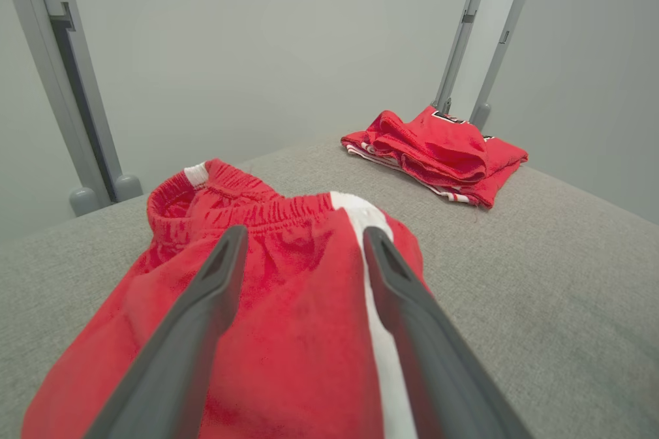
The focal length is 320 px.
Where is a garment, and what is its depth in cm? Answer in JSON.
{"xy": [462, 162], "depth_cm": 32.5}
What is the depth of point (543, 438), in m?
0.162
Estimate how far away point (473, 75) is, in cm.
107.2
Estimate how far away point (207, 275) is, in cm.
8.2
